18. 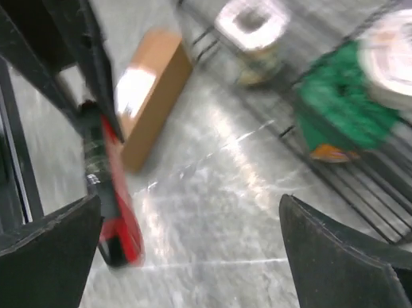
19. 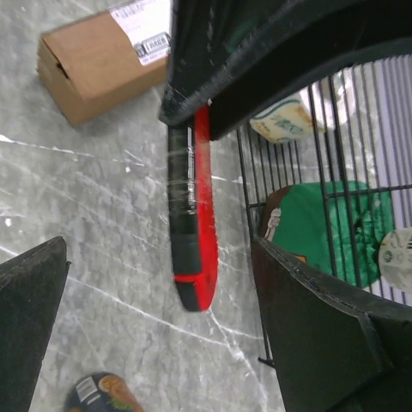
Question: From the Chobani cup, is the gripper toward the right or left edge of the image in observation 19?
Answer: left

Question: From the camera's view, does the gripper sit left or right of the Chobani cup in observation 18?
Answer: left

